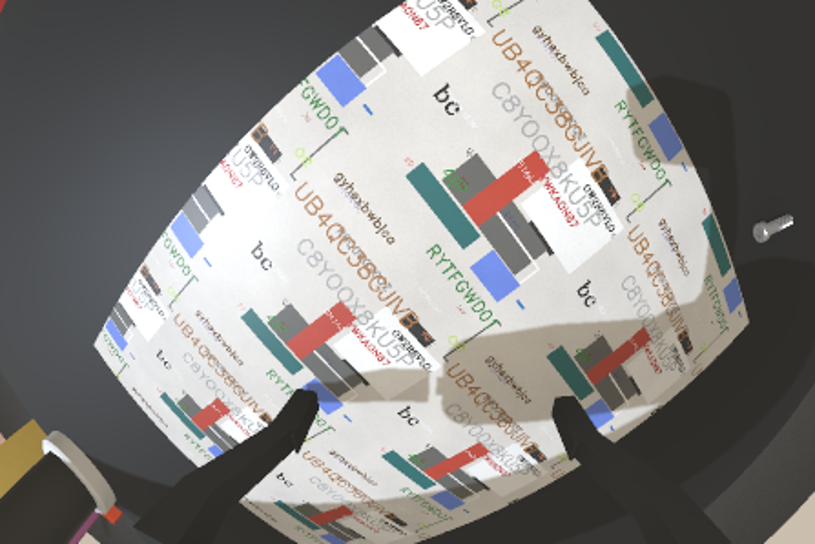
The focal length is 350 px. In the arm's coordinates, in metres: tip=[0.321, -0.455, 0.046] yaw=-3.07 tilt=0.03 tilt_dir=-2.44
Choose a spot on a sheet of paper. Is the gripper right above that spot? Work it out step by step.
Sheet of paper: at (434, 265)
Spot straight below the gripper: (435, 401)
Gap right in the picture ≈ -0.001 m
Gap up in the picture ≈ 0.058 m
Picture right, in the arm's axes = (cos(yaw), sin(yaw)) = (cos(-3.07), sin(-3.07)) = (-0.997, -0.072)
Picture up, in the arm's axes = (-sin(yaw), cos(yaw)) = (0.072, -0.997)
Move = gap right * picture right + gap up * picture up = -0.001 * (-0.997, -0.072) + 0.058 * (0.072, -0.997) = (0.005, -0.058) m
Goal = tip + move = (0.321, -0.455) + (0.005, -0.058) = (0.326, -0.513) m
Distance to move = sqrt(0.005^2 + (-0.058)^2) = 0.058 m
Lined up (within 0.02 m)? 0.058 >= 0.02, so no
